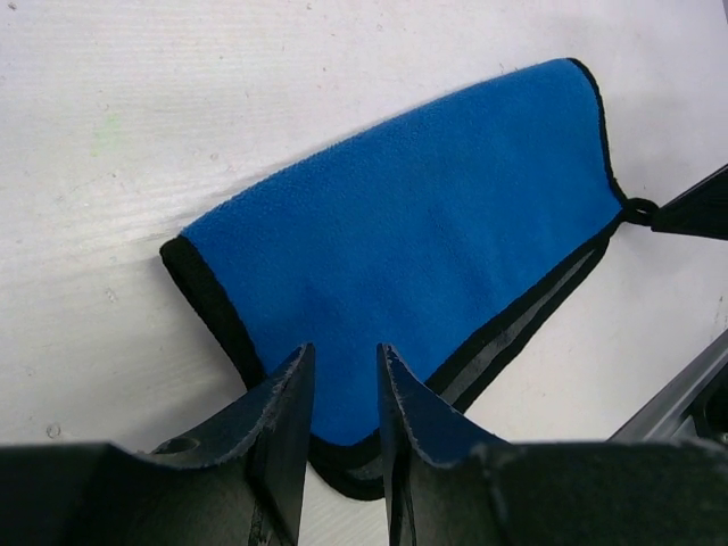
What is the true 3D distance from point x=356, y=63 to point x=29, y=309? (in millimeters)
approx 179 mm
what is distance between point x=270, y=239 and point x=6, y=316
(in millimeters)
Looks like 89 mm.
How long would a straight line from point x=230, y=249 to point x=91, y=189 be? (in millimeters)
Straight line: 52 mm.
